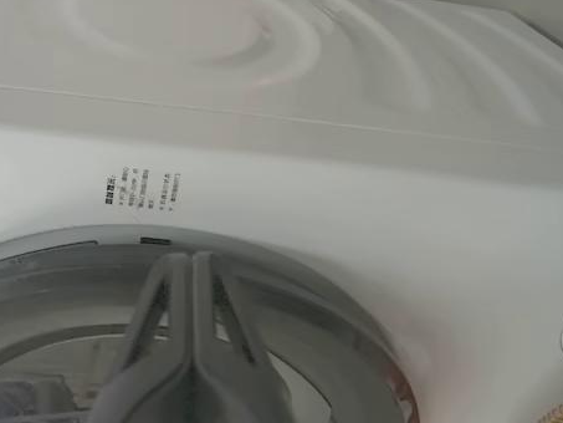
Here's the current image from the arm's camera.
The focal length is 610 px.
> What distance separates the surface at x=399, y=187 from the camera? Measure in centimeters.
approximately 42.2 cm
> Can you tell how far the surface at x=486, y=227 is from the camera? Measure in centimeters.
approximately 45.2 cm
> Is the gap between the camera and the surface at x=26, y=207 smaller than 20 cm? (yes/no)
no
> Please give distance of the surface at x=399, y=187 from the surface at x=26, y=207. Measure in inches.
approximately 9.7 in
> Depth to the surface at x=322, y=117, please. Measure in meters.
approximately 0.464 m
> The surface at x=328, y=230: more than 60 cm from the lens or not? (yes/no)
no
